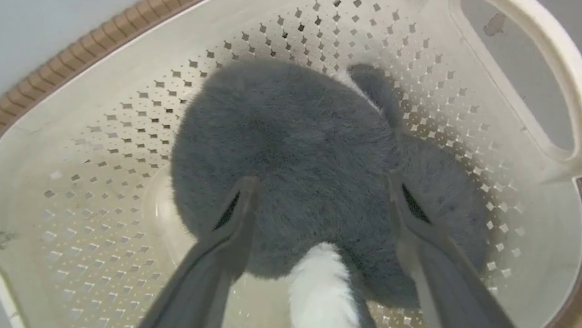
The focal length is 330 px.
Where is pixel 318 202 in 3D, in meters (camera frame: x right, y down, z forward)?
(0.015, 0.022, 0.182)

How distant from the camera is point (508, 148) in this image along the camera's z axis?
17.9 centimetres

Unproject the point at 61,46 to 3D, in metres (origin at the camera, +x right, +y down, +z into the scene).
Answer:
(-0.122, -0.063, 0.178)

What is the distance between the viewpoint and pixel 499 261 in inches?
7.04

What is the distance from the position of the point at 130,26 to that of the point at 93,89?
50 millimetres

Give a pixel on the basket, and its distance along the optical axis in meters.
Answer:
[97,34], 0.172 meters

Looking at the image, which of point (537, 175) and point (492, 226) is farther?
point (492, 226)

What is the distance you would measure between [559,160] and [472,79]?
0.224ft

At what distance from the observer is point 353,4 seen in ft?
0.69

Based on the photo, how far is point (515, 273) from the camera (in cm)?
16.6

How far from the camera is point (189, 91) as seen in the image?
9.61 inches

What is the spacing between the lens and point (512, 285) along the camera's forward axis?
0.16 metres

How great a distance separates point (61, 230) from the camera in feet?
0.70

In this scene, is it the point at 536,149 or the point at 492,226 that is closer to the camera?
the point at 536,149

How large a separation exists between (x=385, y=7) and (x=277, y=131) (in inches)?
4.48

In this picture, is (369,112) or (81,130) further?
(81,130)

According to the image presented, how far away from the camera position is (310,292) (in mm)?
181
